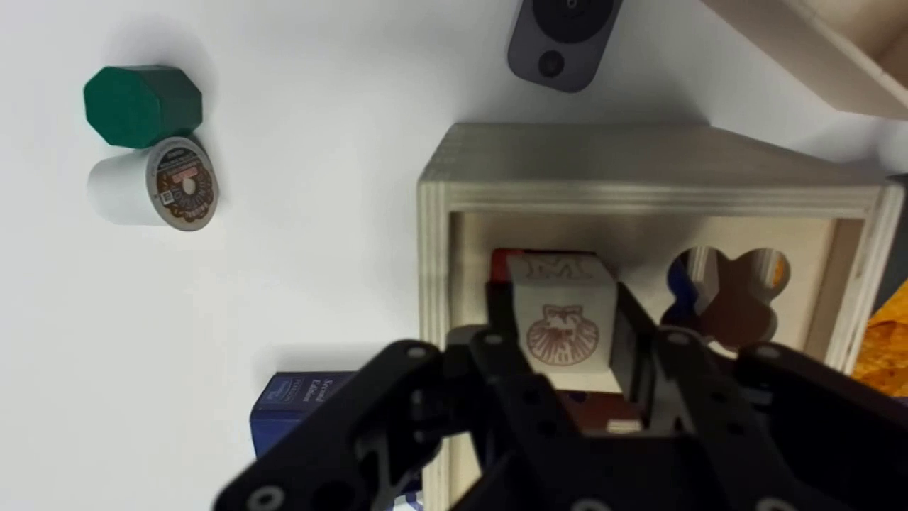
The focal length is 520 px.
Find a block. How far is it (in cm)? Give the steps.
Position in the image: (143, 98)
Opposite edges: (142, 66), (144, 147)
Span in the image = √((144 - 142)² + (147 - 66)²) = 81 px
True span ≈ 3.9 cm
Depth = focal length · true span / span in the image = 520 · 3.9 / 81 = 25.0 cm
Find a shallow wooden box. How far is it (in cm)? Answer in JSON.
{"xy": [628, 192], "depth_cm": 14.8}
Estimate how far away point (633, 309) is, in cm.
14.5
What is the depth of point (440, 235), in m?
0.157
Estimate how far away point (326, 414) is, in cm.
9.9
